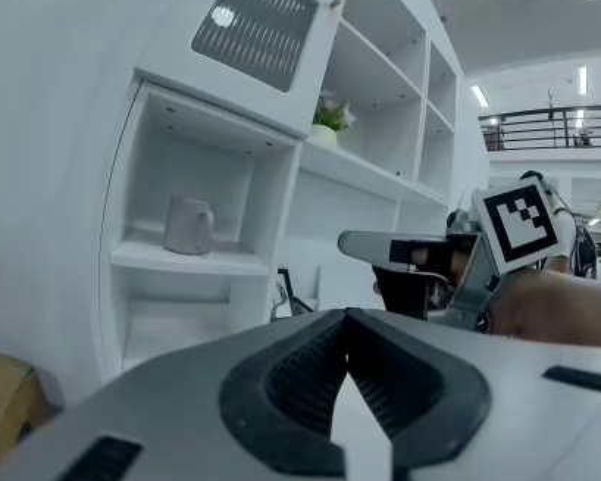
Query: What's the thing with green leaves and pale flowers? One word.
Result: Plant
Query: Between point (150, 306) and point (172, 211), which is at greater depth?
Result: Point (150, 306) sits farther back.
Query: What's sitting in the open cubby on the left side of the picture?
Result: It's a light-coloured mug with a handle.
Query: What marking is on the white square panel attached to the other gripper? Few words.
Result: Black and white fiducial marker
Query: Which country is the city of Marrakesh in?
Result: Marrakesh is in Morocco.
